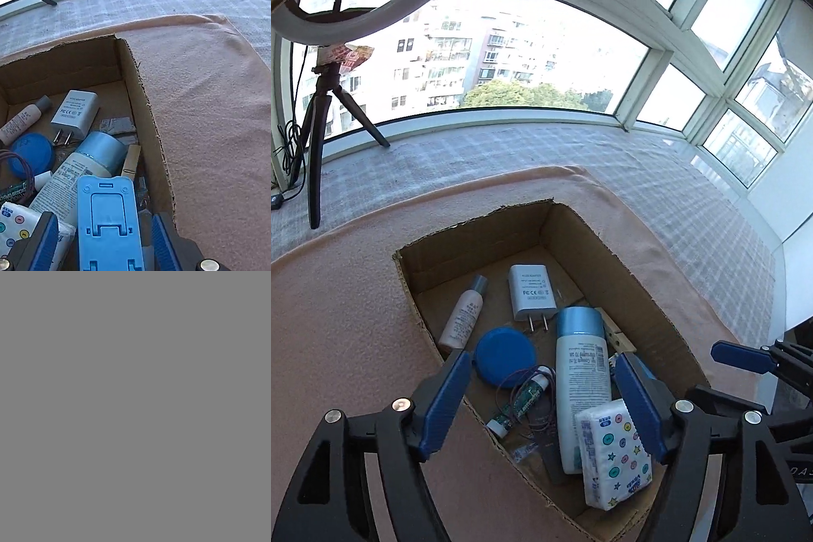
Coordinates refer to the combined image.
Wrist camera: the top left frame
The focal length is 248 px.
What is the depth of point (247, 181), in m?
0.203
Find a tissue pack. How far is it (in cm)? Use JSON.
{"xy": [11, 233], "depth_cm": 15.5}
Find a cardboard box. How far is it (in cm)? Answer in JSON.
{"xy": [143, 102], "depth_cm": 20.1}
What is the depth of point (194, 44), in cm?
30.6
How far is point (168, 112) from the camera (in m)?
0.258
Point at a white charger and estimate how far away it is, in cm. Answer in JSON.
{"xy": [75, 113], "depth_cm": 24.1}
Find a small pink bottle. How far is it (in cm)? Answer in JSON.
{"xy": [18, 125], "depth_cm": 25.8}
